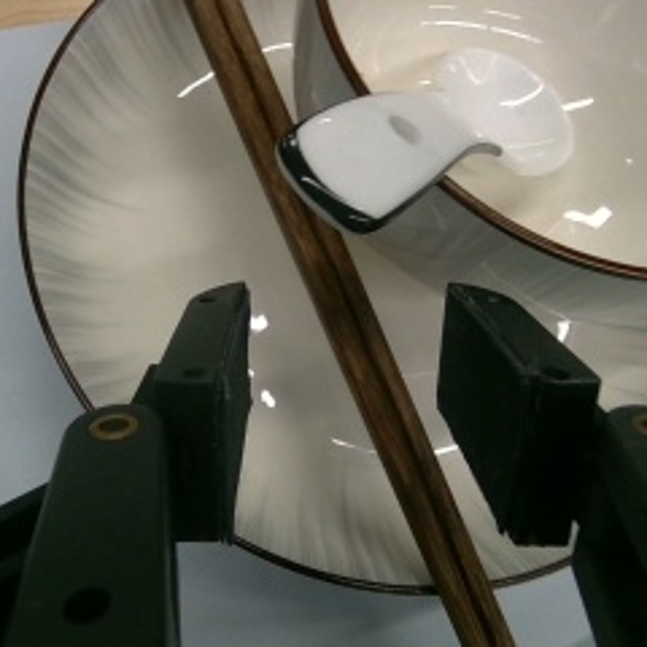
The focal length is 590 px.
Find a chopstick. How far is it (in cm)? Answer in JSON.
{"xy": [322, 257], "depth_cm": 12.8}
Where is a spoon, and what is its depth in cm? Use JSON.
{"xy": [370, 152], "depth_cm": 7.8}
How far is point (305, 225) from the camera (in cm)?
12.9
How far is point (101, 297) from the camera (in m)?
0.139
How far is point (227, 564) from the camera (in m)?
0.141
